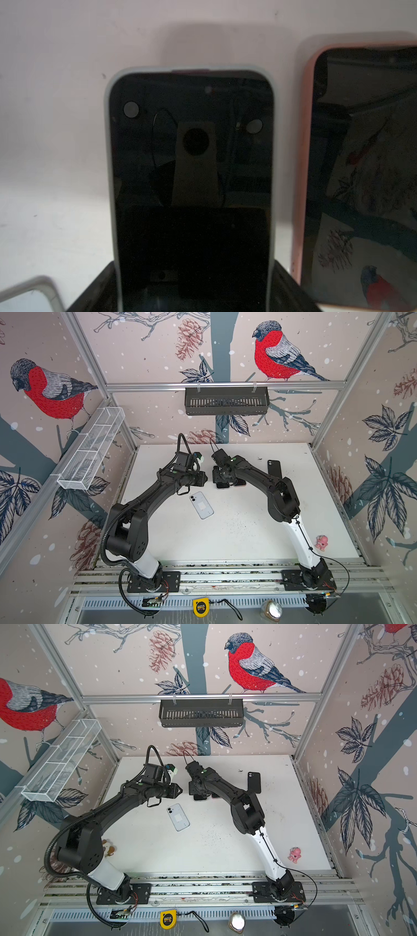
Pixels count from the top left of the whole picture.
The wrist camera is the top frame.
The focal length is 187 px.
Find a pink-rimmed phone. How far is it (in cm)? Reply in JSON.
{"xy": [372, 177], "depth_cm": 11.0}
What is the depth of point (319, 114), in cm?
11.1
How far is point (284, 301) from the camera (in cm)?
7.4
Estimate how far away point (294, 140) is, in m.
0.122
